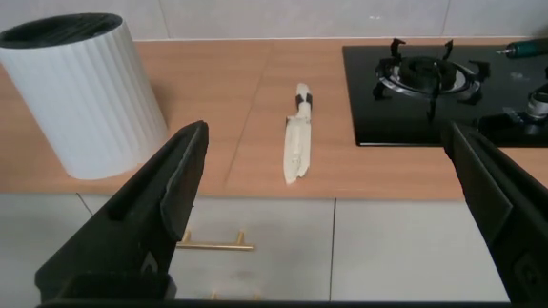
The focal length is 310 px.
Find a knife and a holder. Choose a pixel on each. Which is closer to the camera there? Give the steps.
Knife: pixel (298, 144), depth ≈ 49.1 cm
Holder: pixel (84, 93), depth ≈ 38.1 cm
Comparison: 38.1 < 49.1
Closer to the camera: holder
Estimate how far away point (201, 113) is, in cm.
58.2
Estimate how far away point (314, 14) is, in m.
0.855
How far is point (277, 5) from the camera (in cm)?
84.4
